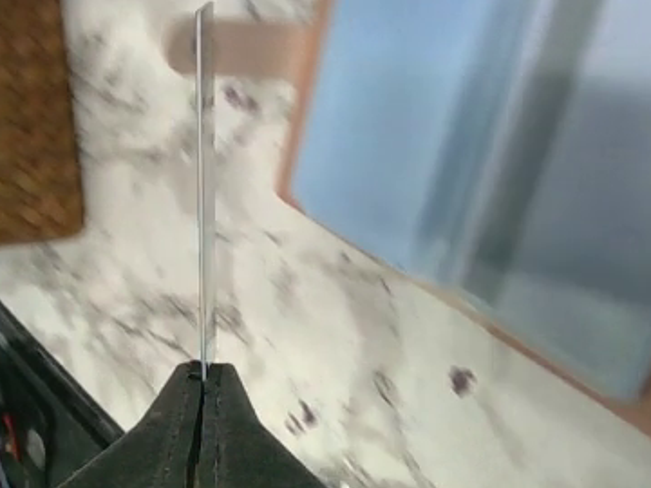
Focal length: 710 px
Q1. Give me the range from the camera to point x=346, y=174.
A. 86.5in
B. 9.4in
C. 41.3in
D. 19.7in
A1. B

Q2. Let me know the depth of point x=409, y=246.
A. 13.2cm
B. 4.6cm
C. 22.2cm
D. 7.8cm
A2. C

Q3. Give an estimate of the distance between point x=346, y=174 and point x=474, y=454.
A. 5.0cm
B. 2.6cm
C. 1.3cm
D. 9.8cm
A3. D

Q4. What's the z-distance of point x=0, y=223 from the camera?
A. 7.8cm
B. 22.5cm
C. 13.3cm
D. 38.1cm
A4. D

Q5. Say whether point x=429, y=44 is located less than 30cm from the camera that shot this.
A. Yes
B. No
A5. A

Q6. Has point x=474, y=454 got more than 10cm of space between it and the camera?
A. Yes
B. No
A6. A

